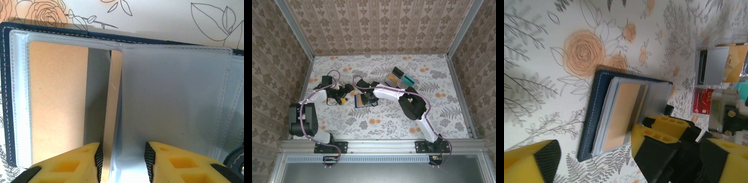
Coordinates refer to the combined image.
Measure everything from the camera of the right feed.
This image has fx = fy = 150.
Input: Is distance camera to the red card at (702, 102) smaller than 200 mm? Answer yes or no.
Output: No.
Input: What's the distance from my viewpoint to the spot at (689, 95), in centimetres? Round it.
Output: 36
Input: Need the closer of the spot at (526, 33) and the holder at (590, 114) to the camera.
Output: spot at (526, 33)
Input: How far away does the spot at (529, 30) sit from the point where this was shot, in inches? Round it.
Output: 4
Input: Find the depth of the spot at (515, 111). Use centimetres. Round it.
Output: 10
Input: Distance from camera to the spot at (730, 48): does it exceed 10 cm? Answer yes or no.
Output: Yes.
